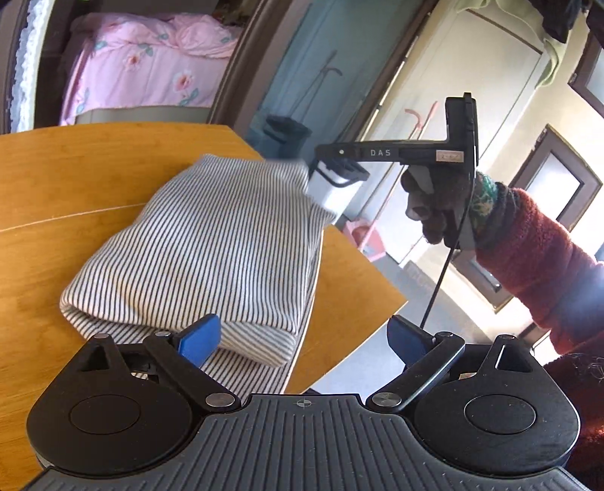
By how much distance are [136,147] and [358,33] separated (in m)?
1.494

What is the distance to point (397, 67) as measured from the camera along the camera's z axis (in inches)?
49.49

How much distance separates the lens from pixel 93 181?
0.906 feet

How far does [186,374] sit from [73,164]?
38.3 cm

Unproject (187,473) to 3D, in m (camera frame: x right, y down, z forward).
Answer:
(-0.021, 0.041, 0.035)

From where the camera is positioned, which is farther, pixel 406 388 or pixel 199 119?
pixel 199 119

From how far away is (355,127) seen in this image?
1482 millimetres

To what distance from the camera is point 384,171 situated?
4.642 ft

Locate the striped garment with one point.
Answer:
[211, 249]

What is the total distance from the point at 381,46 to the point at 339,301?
152.9cm

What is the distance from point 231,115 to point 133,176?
65.3 centimetres

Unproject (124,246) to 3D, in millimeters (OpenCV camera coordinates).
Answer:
(-149, -1, 200)

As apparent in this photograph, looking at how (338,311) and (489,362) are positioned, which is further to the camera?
(338,311)

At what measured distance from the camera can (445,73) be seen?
1136 mm

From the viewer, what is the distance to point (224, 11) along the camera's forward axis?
2576mm

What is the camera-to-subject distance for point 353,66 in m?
1.347

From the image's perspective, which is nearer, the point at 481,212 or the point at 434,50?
the point at 481,212

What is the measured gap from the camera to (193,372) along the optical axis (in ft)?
0.233
